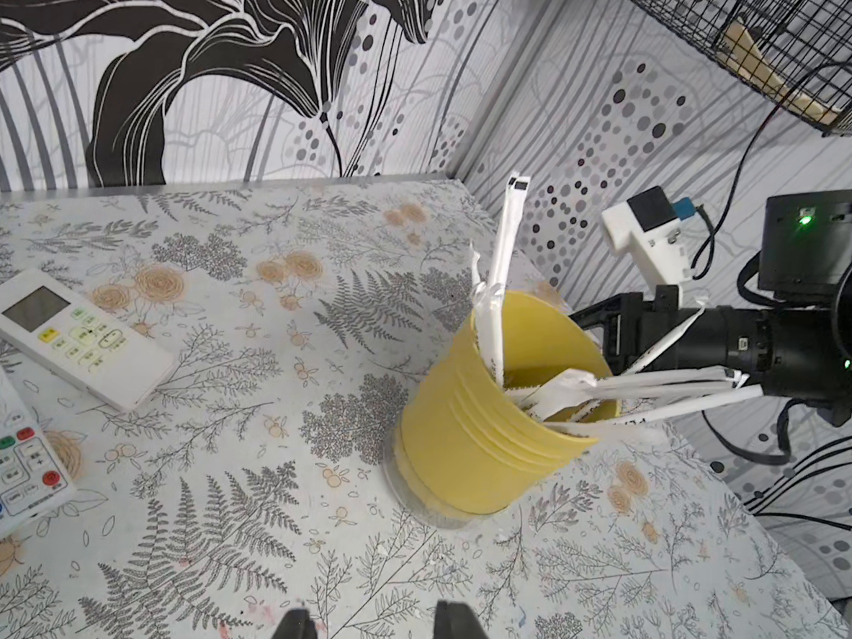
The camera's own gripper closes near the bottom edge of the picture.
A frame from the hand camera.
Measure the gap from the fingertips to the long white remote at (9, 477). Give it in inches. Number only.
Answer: 11.1
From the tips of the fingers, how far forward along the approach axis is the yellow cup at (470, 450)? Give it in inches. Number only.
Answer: 7.8
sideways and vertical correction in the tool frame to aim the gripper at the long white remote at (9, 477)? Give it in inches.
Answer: 8.3 left; 4.0 down
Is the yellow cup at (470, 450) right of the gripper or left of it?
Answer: right
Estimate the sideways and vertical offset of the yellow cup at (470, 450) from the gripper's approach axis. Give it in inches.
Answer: 2.6 right; 4.5 down
